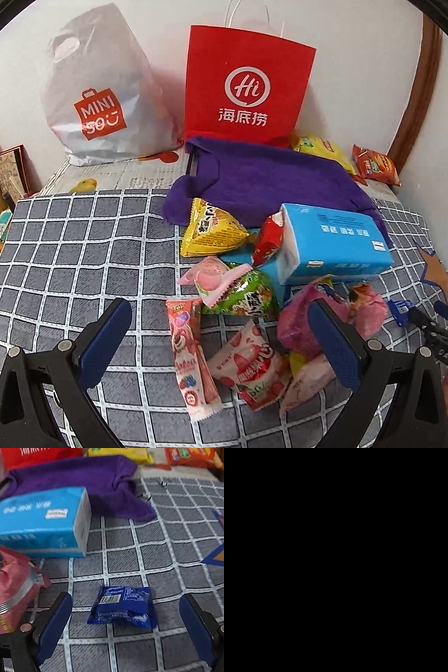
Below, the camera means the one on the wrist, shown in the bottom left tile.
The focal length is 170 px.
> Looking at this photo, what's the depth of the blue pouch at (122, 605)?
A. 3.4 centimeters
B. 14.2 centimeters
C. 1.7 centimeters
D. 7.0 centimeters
B.
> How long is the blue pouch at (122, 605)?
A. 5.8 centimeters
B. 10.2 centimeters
A.
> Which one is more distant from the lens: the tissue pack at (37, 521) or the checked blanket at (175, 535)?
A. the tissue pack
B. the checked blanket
B.
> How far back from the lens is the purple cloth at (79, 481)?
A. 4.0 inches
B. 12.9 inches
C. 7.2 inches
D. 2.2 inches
B.
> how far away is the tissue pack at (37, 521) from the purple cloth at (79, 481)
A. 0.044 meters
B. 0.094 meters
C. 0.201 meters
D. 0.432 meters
C.
